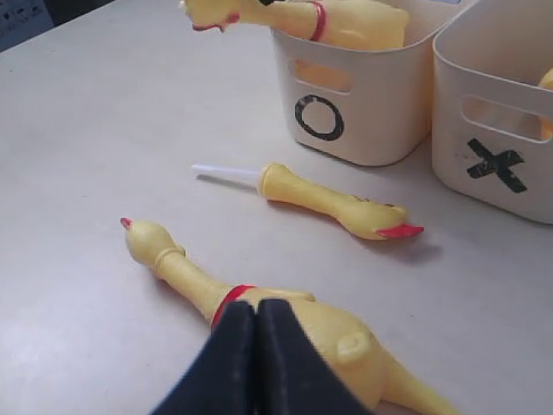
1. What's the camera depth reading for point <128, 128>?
Roughly 73.5 cm.
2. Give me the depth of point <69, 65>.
Roughly 89.7 cm.
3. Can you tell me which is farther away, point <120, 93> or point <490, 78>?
Point <120, 93>.
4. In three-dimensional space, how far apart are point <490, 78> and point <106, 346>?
Roughly 38.4 cm.
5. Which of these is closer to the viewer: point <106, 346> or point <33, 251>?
Point <106, 346>.
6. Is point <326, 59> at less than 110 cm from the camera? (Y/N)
Y.
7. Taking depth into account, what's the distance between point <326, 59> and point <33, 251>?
Roughly 35.1 cm.
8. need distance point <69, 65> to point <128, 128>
Roughly 24.7 cm.
